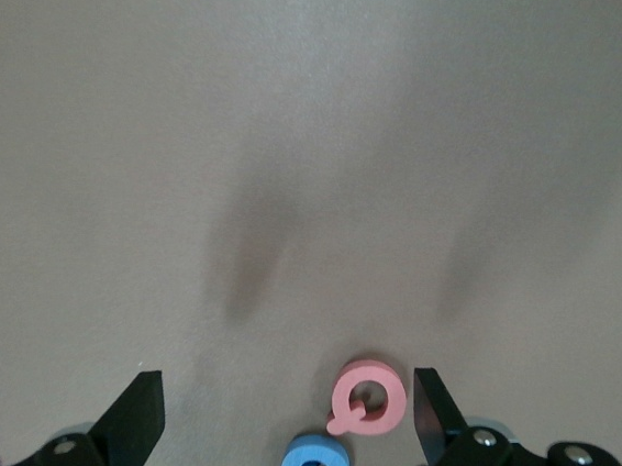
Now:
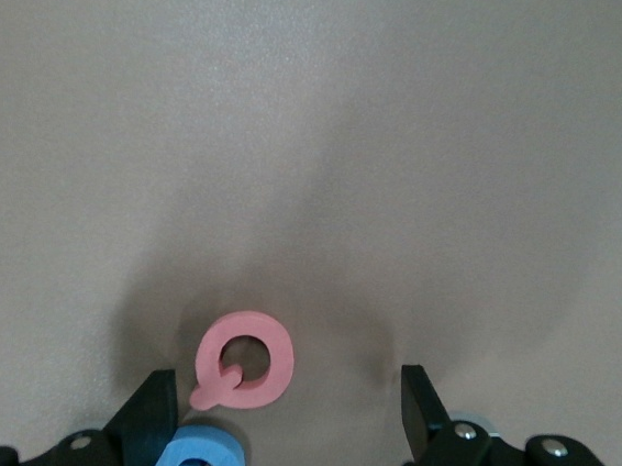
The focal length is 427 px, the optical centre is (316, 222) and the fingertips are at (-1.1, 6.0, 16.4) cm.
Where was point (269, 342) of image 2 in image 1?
[387, 386]
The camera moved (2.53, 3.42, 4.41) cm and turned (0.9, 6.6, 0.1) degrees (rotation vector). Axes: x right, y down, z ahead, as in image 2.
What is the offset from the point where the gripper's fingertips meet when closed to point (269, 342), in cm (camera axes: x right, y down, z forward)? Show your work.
Match in image 1: (387, 386)
Lens distortion: small
With the camera's turn undone = (387, 386) rotated by (-0.9, -6.6, -0.1) degrees = (338, 392)
Parallax in x = 338 − 269 = 69 px
Pixels from centre = 338 − 316 = 22 px
Depth = (focal length × move right − pixels from centre × move ahead) ÷ parallax = (427 × 2.53 − 22 × 4.41) ÷ 69 = (1080.31 − 97.02) ÷ 69 = 983.29 ÷ 69 = 14.3 cm
Right of the camera = (x − centre x) × depth ÷ focal length = (269 − 316) × 14.3 ÷ 427 = -1.6 cm
Down from the camera = (y − centre y) × depth ÷ focal length = (342 − 222) × 14.3 ÷ 427 = 4.0 cm
Offset = (right, down, depth) − fingertips = (-1.6, 4.0, 14.3) − (-1.1, 6.0, 16.4) = (-0.5, -2.0, -2.1) cm
Between the fingers? no
